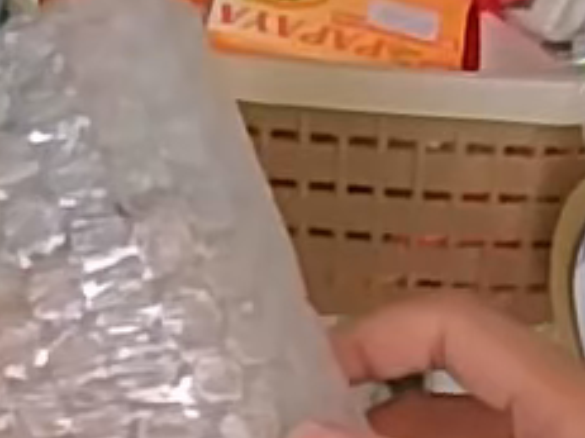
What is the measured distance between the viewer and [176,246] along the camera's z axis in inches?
10.21

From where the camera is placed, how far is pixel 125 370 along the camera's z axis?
0.257m

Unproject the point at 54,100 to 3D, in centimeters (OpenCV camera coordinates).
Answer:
(-4.1, -2.0, 26.2)

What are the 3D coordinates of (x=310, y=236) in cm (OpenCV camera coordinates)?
(0.6, 0.5, 46.2)

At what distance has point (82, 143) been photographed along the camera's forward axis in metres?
0.261

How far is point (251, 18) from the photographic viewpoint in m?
0.430

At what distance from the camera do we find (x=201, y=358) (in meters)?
0.257

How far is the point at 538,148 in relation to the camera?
0.437 meters

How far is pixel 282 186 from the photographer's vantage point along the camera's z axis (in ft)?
1.490

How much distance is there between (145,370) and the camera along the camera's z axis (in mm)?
257

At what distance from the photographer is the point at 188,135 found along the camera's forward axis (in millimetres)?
268
